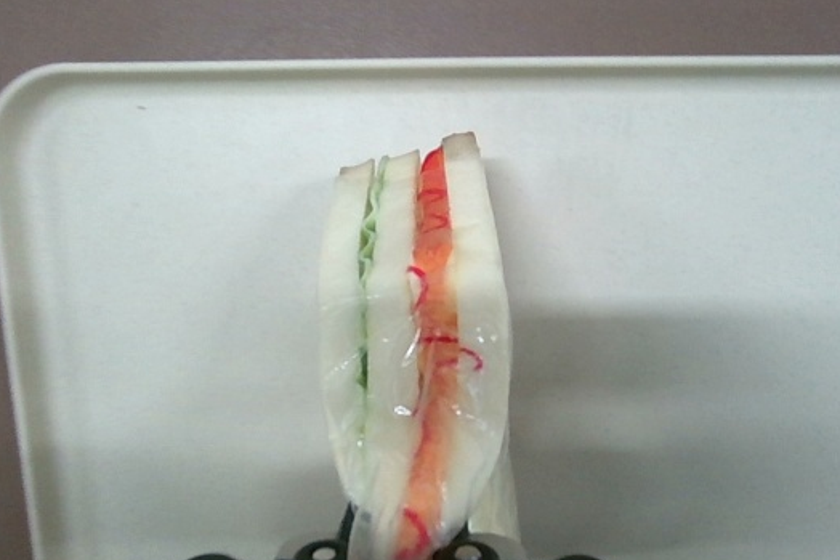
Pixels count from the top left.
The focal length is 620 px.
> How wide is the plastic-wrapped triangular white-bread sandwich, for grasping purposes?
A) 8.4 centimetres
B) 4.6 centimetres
B
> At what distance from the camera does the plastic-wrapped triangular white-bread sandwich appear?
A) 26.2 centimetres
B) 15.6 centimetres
B
